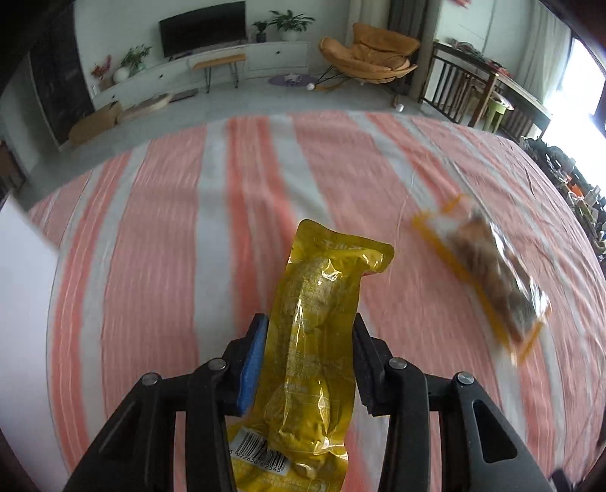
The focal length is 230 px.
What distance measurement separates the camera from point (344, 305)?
0.355ft

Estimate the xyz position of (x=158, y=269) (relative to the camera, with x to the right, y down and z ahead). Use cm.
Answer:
(-10.2, 0.7, 13.8)

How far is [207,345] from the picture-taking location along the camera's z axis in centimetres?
11.6

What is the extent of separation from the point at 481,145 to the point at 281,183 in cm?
36.2

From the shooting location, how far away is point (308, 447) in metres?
0.072

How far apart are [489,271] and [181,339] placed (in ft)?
0.697

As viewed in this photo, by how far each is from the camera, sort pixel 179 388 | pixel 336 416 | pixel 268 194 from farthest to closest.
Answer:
pixel 268 194 → pixel 336 416 → pixel 179 388

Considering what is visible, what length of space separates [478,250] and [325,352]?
0.462 feet

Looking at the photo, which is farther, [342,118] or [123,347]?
[342,118]

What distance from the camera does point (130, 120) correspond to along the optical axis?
1.442 meters

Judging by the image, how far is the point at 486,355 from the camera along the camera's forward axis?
11.5 cm

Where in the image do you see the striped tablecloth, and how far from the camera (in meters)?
(159, 235), 0.152 meters

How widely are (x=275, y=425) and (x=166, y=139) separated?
0.310m

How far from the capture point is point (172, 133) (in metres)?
0.232

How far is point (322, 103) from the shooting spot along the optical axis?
4.690 feet

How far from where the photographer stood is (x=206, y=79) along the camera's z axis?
1601 mm

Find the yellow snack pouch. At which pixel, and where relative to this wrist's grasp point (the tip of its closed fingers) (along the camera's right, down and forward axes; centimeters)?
(318,341), offset (0.6, 0.1, -3.2)

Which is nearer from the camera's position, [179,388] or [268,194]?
[179,388]

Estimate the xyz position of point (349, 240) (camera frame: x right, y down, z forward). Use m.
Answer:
(0.025, -0.011, 0.131)
